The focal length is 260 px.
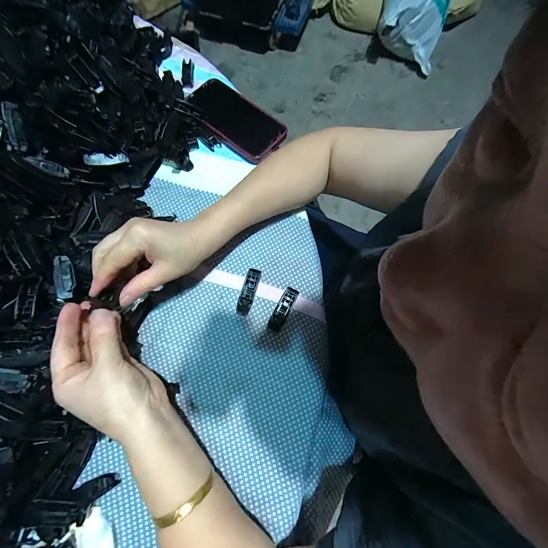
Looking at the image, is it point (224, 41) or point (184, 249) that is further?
point (224, 41)

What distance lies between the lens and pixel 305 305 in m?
0.323

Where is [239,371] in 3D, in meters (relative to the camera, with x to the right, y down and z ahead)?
(-0.041, 0.115, 0.299)

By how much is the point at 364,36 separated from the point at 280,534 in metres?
2.268

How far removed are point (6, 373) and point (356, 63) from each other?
199.3 cm

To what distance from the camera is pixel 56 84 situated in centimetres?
28.7

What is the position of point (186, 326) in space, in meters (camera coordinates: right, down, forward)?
(-0.107, 0.065, 0.310)

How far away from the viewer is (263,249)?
1.122ft

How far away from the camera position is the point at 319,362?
0.305 metres

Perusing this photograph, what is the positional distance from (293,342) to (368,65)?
1875mm

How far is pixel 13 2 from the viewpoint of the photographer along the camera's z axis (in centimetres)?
30.1

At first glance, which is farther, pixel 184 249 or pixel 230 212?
pixel 230 212

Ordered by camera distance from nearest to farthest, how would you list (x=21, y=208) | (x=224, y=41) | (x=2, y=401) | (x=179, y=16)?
(x=2, y=401) < (x=21, y=208) < (x=179, y=16) < (x=224, y=41)

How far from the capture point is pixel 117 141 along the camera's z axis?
1.035 ft

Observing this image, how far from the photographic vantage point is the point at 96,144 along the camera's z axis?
0.996ft

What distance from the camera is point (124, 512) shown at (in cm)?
26.0

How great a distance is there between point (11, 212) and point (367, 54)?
6.356ft

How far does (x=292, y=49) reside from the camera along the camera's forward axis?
5.658 feet

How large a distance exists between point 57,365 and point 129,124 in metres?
0.285

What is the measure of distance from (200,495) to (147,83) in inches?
18.96

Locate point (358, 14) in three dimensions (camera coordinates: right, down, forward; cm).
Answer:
(52.2, -161.0, 162.8)

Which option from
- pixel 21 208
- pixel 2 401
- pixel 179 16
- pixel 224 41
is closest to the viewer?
pixel 2 401

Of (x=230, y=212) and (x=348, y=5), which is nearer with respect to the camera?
(x=230, y=212)
